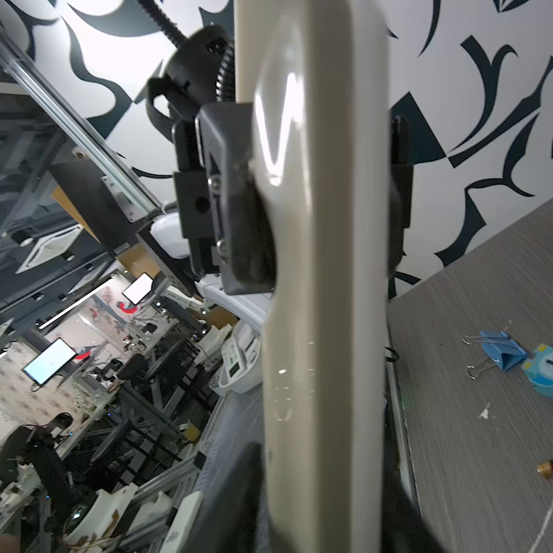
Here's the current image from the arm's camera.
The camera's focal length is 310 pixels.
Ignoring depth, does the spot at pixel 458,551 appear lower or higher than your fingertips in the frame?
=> lower
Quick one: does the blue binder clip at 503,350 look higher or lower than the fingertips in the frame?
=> higher
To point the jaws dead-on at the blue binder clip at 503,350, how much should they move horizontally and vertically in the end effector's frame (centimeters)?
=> 23.2 right, 15.0 down
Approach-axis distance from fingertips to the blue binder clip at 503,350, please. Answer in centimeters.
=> 23.2
